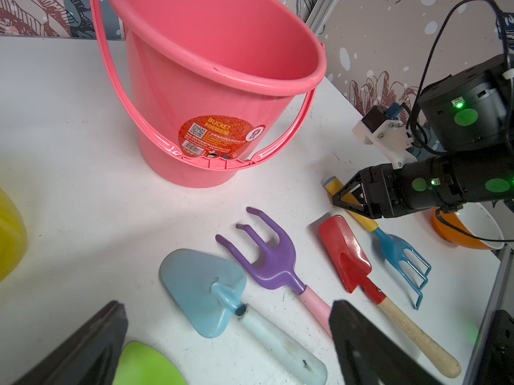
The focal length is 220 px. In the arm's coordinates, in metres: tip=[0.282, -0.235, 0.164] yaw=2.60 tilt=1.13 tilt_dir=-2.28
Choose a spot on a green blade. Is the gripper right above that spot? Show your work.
Green blade: pixel (147, 366)
Spot straight below the gripper: (177, 335)
Error right in the picture ≈ -0.024 m
Error up in the picture ≈ -0.022 m
Picture right, in the arm's axes = (cos(yaw), sin(yaw)) = (cos(2.60), sin(2.60)) = (-0.857, 0.516)
Picture up, in the arm's axes = (-sin(yaw), cos(yaw)) = (-0.516, -0.857)
Move = error right × picture right + error up × picture up = -0.024 × (-0.857, 0.516) + (-0.022) × (-0.516, -0.857) = (0.032, 0.006) m
New position = tip + move = (0.282, -0.235) + (0.032, 0.006) = (0.314, -0.229) m
Distance to move = √(0.032² + 0.006²) = 0.033 m
Lined up (within 0.02 m)? 0.033 ≥ 0.02, so no
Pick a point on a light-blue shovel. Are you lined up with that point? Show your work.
Light-blue shovel: pixel (204, 292)
Spot straight below the gripper: (177, 335)
Error right in the picture ≈ 0.018 m
Error up in the picture ≈ 0.033 m
Picture right, in the arm's axes = (cos(yaw), sin(yaw)) = (cos(2.60), sin(2.60)) = (-0.857, 0.516)
Picture up, in the arm's axes = (-sin(yaw), cos(yaw)) = (-0.516, -0.857)
Move = error right × picture right + error up × picture up = 0.018 × (-0.857, 0.516) + 0.033 × (-0.516, -0.857) = (-0.032, -0.019) m
New position = tip + move = (0.282, -0.235) + (-0.032, -0.019) = (0.250, -0.254) m
Distance to move = √((-0.032)² + (-0.019)²) = 0.037 m
Lined up (within 0.02 m)? 0.037 ≥ 0.02, so no
